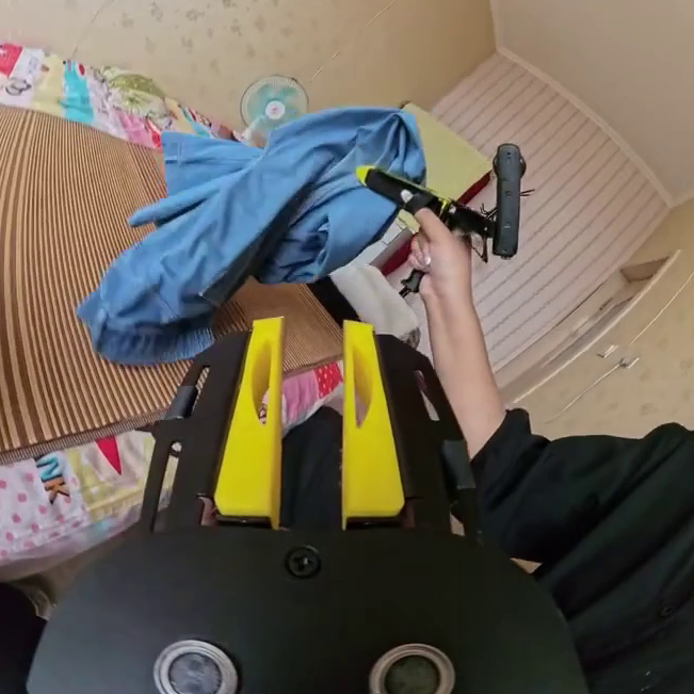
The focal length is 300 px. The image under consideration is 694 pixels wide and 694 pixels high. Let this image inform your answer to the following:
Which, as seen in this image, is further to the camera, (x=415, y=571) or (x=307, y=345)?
(x=307, y=345)

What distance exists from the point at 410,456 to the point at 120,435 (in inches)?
12.18

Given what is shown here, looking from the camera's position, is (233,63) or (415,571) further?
(233,63)

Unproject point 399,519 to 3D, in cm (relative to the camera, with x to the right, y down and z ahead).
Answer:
(1.3, 4.0, 6.4)

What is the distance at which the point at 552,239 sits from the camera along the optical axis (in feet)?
6.68

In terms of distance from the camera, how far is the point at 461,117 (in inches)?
83.49

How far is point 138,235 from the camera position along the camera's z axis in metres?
0.42

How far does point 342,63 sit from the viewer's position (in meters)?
1.38

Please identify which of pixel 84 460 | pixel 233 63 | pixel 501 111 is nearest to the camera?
pixel 84 460

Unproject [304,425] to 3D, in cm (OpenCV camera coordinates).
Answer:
(-8.0, 15.3, 56.8)

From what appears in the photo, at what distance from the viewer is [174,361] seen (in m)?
0.35

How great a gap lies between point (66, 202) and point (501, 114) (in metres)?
3.05

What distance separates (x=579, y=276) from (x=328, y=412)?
2.48m

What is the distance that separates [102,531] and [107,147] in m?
0.80

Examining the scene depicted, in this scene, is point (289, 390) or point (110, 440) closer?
point (110, 440)

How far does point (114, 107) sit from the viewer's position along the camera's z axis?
1.968ft

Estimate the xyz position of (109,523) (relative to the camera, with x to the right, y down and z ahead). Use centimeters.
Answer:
(-24.4, 19.4, 22.3)

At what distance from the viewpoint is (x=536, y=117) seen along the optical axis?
1852mm

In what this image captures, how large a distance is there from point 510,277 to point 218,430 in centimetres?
264.8

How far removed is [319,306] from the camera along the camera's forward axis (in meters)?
0.82

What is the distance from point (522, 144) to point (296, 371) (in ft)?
8.97

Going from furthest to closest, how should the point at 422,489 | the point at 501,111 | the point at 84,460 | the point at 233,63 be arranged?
the point at 501,111, the point at 233,63, the point at 84,460, the point at 422,489

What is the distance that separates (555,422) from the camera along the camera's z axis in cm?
113.5
